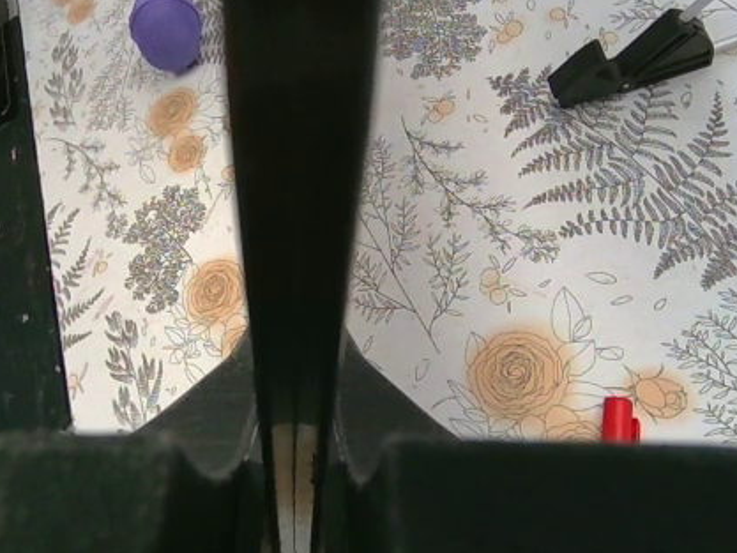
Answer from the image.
Query: What depth does the camera see the spot at [170, 36] at? Use inches. Digits only.
Result: 17.5
Query: Quick check: how far is the spot at [403, 136] from the spot at [497, 69]? Use inches. Digits only.
Result: 2.5
Query: For my depth test, please say which of the spot at [550, 419] and the spot at [152, 53] is the farther object.
Result: spot at [152, 53]
Query: What's nearer the camera in this picture, the spot at [702, 218] or the spot at [296, 267]?
Result: spot at [296, 267]
Query: Please report the distance between the lens and the spot at [403, 136]. Use inches. Digits only.
Result: 15.2
Query: How far is the spot at [497, 69] from where the picture was taken? Use inches. Digits only.
Result: 15.0
